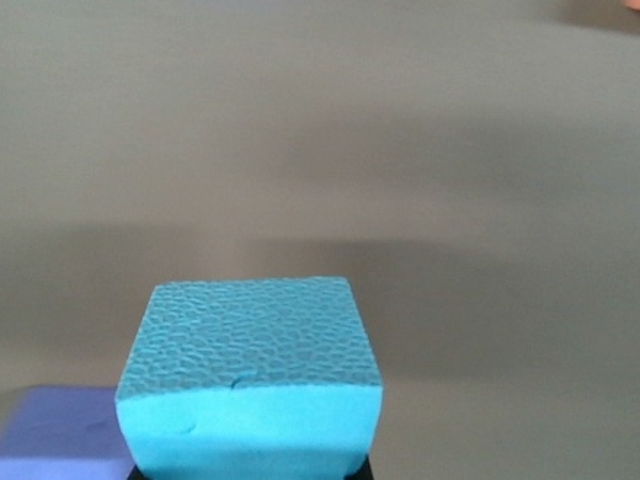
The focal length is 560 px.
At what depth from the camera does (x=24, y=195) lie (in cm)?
26.6

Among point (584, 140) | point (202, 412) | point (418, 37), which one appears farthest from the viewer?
point (584, 140)

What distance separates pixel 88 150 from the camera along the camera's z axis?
261 mm

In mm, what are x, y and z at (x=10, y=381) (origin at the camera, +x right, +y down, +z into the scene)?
(-170, 78, 299)

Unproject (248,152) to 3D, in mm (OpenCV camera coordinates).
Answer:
(-34, -41, 266)

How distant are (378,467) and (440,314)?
0.347 feet

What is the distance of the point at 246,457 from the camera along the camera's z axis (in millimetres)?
125

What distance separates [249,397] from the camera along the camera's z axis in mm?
121

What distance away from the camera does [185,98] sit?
256 millimetres

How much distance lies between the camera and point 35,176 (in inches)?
10.34

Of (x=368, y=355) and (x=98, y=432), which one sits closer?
(x=368, y=355)

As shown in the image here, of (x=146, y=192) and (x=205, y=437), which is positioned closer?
(x=205, y=437)

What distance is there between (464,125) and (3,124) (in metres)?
0.214

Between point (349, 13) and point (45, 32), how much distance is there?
13.3 centimetres

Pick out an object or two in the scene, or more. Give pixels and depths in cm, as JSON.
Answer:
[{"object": "block", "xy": [250, 429], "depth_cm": 12.3}]

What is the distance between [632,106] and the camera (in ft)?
0.890

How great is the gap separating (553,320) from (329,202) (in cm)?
14.0

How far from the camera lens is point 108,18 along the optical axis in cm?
24.3
